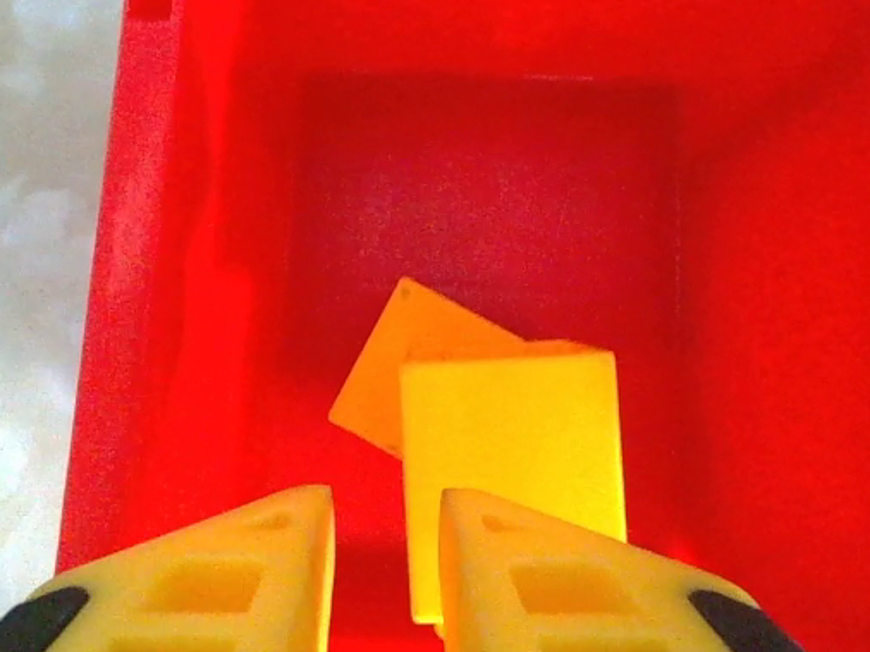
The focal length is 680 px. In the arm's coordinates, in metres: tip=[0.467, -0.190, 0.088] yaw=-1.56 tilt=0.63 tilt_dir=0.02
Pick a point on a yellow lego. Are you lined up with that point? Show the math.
Yellow lego: at (520, 430)
Going straight down, the gripper lands at: (388, 468)
Gap right in the picture ≈ 0.022 m
Gap up in the picture ≈ 0.011 m
Picture right, in the arm's axes = (cos(yaw), sin(yaw)) = (cos(-1.56), sin(-1.56)) = (0.011, -1.000)
Picture up, in the arm's axes = (-sin(yaw), cos(yaw)) = (1.000, 0.011)
Move = gap right × picture right + gap up × picture up = 0.022 × (0.011, -1.000) + 0.011 × (1.000, 0.011) = (0.011, -0.022) m
Target = tip + move = (0.467, -0.190) + (0.011, -0.022) = (0.478, -0.212) m
Length of the move = √(0.011² + (-0.022)²) = 0.025 m
Lined up (within 0.02 m)? 0.025 ≥ 0.02, so no
